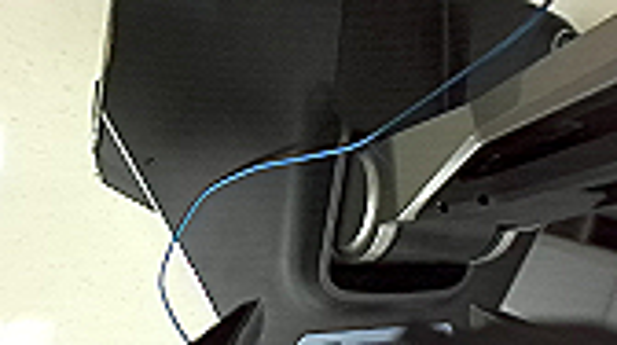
The direct distance between the surface at (402, 174) and the surface at (159, 20) works out to 265 millimeters.
The z-distance from the camera to the surface at (159, 20) is 314 millimeters.
The distance from the surface at (134, 159) to the surface at (64, 89) is 368 millimeters.
Relative to the camera, the surface at (468, 122) sits at a depth of 232 millimeters.
From the look of it, the surface at (189, 170) is 320 millimeters from the camera.
For the surface at (134, 159) versus the surface at (64, 89), closer to the camera is the surface at (134, 159).
Comparing the surface at (402, 174) and the surface at (482, 200), the smaller distance from the camera belongs to the surface at (482, 200).
